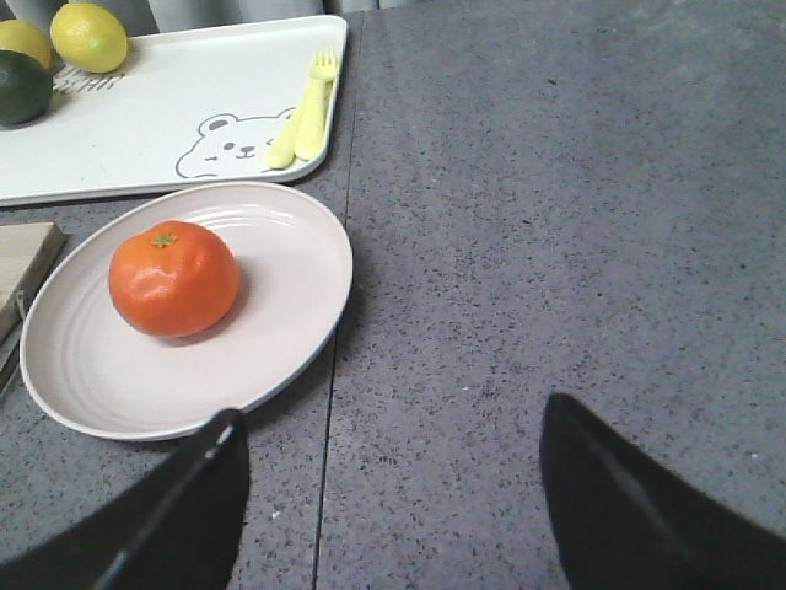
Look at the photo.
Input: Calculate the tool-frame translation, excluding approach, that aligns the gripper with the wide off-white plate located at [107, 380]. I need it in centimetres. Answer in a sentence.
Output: Aligning the claw with the wide off-white plate located at [107, 380] in the gripper's own frame takes 17 centimetres left and 11 centimetres down.
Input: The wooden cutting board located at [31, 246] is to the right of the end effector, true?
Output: no
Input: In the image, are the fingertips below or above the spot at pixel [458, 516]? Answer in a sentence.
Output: The fingertips appear above the spot at pixel [458, 516] in the image.
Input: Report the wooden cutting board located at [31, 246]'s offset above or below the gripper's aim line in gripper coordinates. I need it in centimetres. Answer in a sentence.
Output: In the end effector's frame, the vertical correction needed to align with the wooden cutting board located at [31, 246] is 6 centimetres down.
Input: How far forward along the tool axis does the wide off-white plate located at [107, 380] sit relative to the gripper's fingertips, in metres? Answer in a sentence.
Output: The gripper's remaining advance to be level with the wide off-white plate located at [107, 380] is 0.21 metres.
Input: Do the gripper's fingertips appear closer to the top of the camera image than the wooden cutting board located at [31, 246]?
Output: No.
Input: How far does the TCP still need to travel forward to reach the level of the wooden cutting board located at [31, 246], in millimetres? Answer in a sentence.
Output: Along the tool axis, the wooden cutting board located at [31, 246] sits beyond the tool tip by 314 millimetres.
